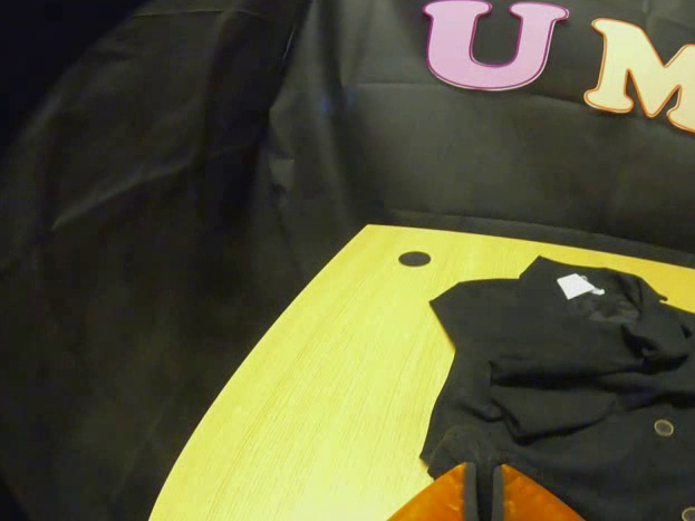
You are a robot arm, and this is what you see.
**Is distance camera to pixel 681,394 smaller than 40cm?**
Yes.

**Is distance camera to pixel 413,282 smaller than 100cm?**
Yes.

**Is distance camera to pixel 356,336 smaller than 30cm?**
No.

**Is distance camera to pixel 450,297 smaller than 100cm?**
Yes.

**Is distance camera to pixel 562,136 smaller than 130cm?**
Yes.

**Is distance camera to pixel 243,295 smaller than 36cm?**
No.

